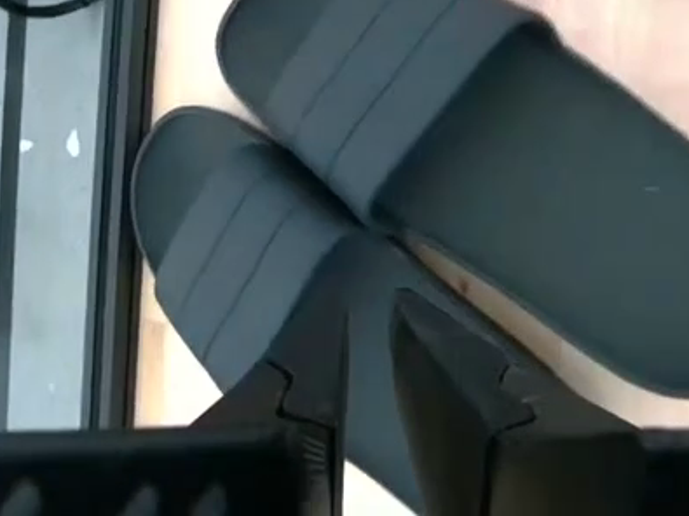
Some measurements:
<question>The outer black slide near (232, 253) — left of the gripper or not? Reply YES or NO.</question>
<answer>YES</answer>
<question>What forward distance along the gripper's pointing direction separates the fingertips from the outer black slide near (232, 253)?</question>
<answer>Roughly 97 mm ahead of the tips.</answer>
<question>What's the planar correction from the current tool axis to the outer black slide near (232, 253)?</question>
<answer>The gripper should go 41 mm left and 33 mm down.</answer>
